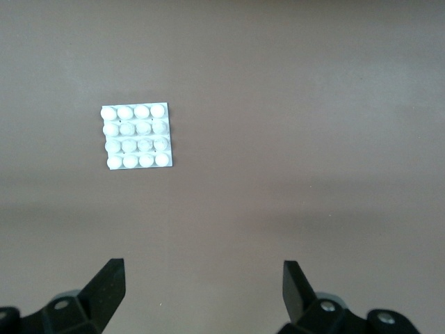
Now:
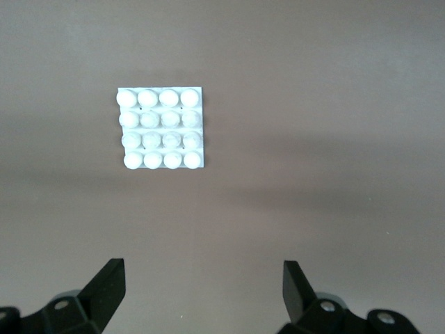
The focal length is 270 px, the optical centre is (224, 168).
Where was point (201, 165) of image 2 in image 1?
[170, 164]
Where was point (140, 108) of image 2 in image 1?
[119, 121]
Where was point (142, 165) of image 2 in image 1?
[122, 166]
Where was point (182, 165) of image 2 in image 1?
[154, 164]
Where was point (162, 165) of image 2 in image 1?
[138, 165]
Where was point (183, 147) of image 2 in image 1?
[154, 151]
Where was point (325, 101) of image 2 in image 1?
[263, 109]
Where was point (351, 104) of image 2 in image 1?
[284, 110]
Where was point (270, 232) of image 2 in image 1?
[230, 219]
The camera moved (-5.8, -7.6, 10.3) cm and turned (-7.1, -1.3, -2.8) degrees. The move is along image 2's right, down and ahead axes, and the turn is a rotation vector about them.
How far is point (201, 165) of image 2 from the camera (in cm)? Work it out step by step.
Same point in image 1: (170, 164)
Lens distortion: small
Without the rotation = (170, 164) rotated by (7.1, 1.3, 2.8) degrees = (177, 128)
Disparity in y = 128 - 165 = -37 px
Pixels from centre = 128 - 168 = -40 px
Depth = (focal length · move down - pixels from centre · move ahead) / disparity = (270 · (-7.6) - (-40) · 10.3) / (-37) = (-2052 - (-412)) / (-37) = -1640 / (-37) = 44.3 cm
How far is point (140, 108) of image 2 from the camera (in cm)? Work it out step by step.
Same point in image 1: (119, 121)
Lens distortion: small
Without the rotation = (119, 121) rotated by (7.1, 1.3, 2.8) degrees = (126, 81)
Disparity in y = 81 - 108 = -27 px
Pixels from centre = 81 - 168 = -87 px
Depth = (focal length · move down - pixels from centre · move ahead) / disparity = (270 · (-7.6) - (-87) · 10.3) / (-27) = (-2052 - (-896.1)) / (-27) = -1155.9 / (-27) = 42.8 cm
